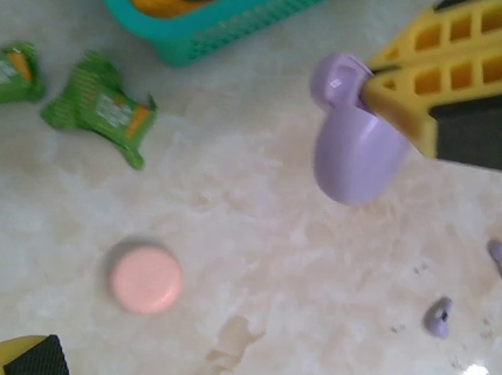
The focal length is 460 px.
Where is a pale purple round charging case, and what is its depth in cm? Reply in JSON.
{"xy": [360, 150], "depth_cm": 15.2}
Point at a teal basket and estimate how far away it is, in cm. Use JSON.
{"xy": [231, 16], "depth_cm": 29.5}
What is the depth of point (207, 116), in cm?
38.3
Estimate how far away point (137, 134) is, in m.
0.352
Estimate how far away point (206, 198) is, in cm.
36.4
